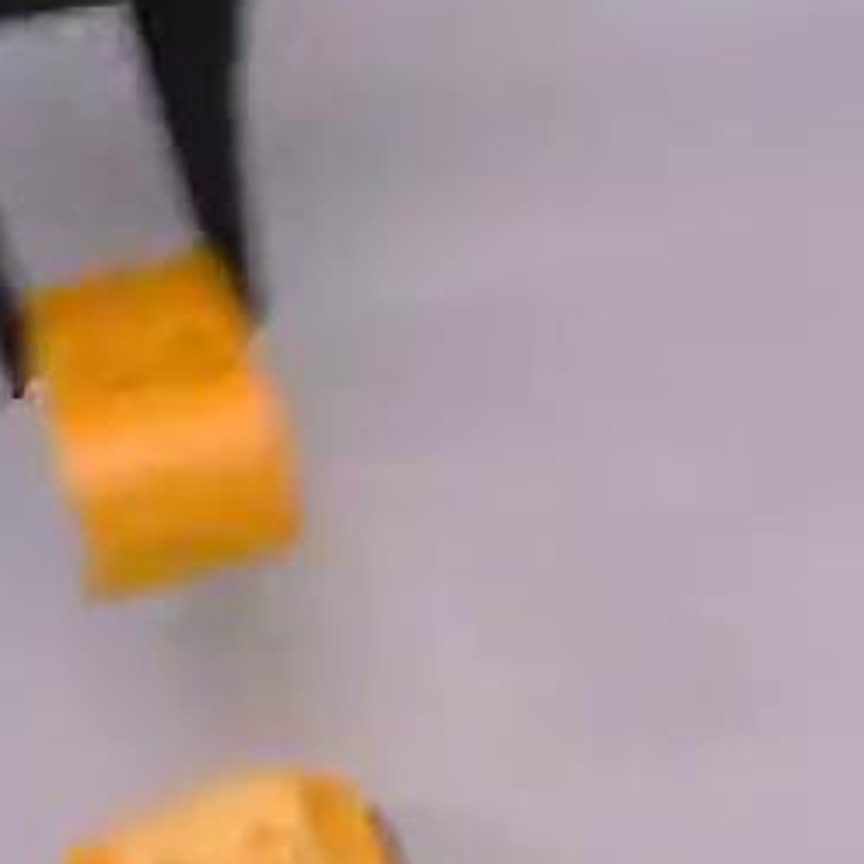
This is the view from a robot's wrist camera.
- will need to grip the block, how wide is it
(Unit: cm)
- About 3.2 cm, judging by the image.
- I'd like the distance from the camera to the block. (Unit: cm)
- Looks like 19.4 cm.
